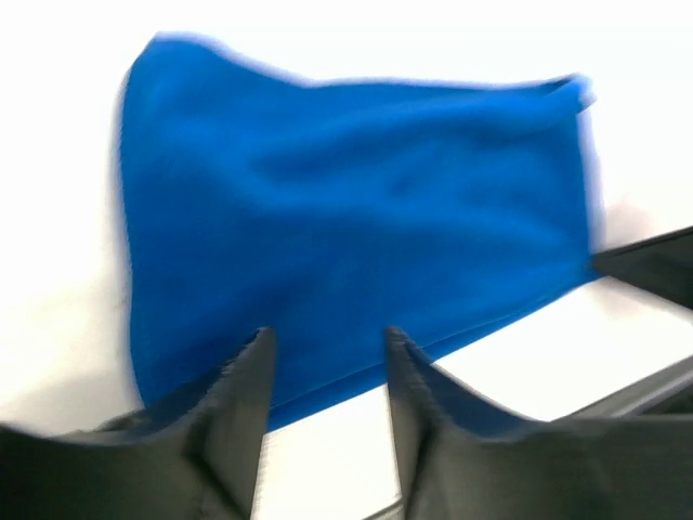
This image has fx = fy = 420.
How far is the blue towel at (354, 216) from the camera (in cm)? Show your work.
True size ≈ 15.9 cm
Endpoints: (336, 402), (368, 83)
Size in the image = √((368 - 336)² + (402 - 83)²) = 321 px
Depth = focal length · true size / size in the image = 420 · 15.9 / 321 = 20.8 cm
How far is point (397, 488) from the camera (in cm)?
23.3
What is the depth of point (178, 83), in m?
0.164
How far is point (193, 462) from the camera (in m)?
0.067
